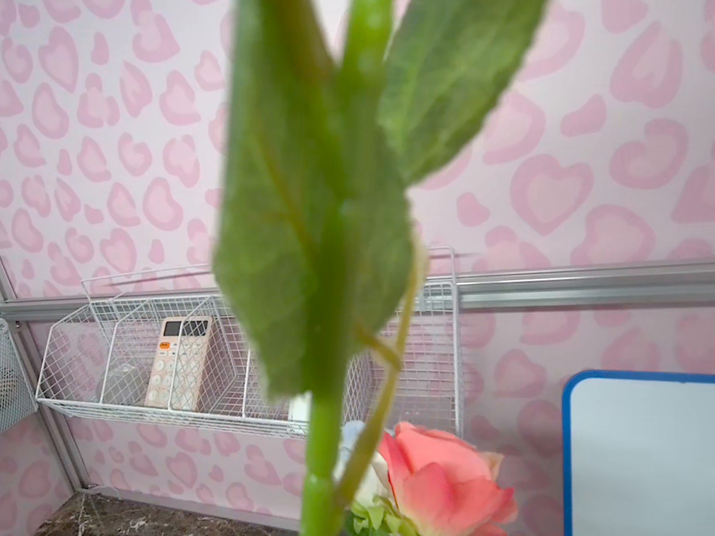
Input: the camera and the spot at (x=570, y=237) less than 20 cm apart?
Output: No
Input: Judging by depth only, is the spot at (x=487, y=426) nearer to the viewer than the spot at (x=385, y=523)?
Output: No
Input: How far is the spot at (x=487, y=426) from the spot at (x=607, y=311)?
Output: 19.2 cm
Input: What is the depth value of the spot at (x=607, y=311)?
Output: 50.4 cm
